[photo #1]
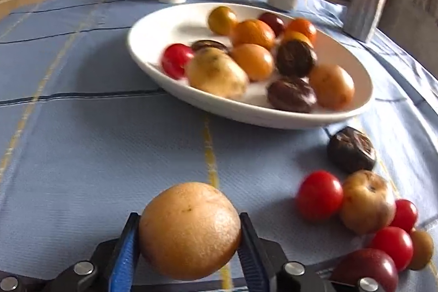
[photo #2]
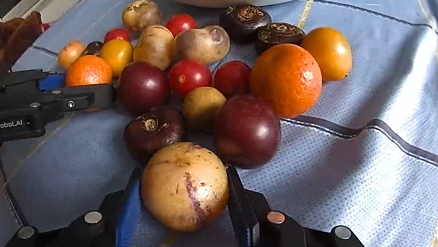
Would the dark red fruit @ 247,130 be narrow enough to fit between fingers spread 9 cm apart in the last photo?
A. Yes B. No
A. Yes
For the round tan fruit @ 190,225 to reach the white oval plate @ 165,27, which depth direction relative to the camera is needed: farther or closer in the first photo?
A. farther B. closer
A. farther
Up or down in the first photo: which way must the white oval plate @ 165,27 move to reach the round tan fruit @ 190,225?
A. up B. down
B. down
